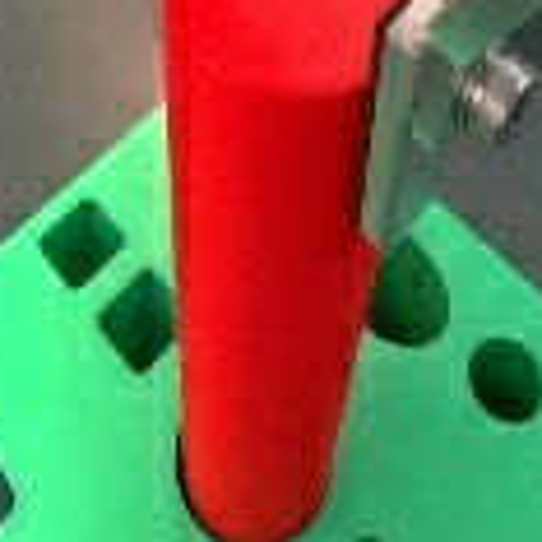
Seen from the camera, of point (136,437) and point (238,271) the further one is point (136,437).
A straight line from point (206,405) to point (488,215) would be 21.3 cm long.
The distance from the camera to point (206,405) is 18.2 cm.
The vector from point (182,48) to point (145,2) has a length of 31.6 cm.
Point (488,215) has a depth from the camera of 35.1 cm.
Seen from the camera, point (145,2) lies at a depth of 41.7 cm.
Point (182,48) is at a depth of 12.0 cm.
